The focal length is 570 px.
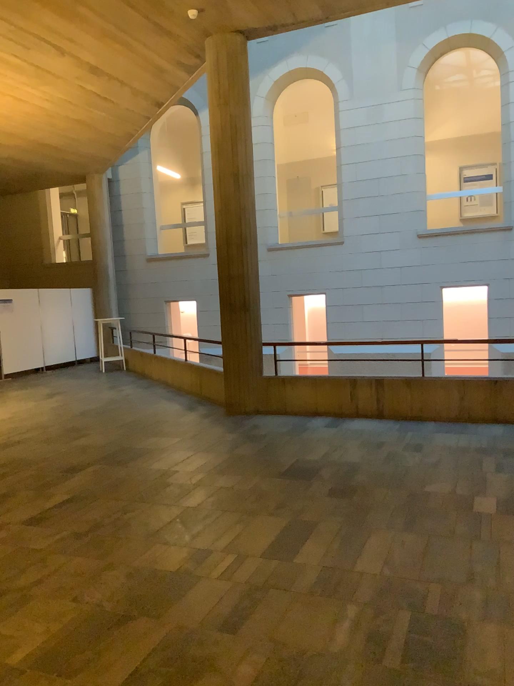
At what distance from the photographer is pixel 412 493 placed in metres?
4.18

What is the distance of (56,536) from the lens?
3.78m

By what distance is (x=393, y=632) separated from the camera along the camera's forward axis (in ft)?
8.40

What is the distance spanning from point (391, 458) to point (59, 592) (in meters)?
2.97

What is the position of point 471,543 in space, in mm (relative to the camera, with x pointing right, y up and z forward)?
(1272, -1230, 3361)

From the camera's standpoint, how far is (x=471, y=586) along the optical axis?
9.55 feet

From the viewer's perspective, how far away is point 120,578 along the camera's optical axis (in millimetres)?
3178

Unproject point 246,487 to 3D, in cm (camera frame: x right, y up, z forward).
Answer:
(-8, -121, 453)

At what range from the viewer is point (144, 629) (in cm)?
267

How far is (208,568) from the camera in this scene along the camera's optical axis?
3.26 meters

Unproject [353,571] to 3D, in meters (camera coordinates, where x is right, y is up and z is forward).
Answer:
(0.54, -1.29, 3.13)

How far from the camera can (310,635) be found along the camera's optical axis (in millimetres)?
2566

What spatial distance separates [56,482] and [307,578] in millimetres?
2593

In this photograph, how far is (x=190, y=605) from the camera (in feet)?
9.41
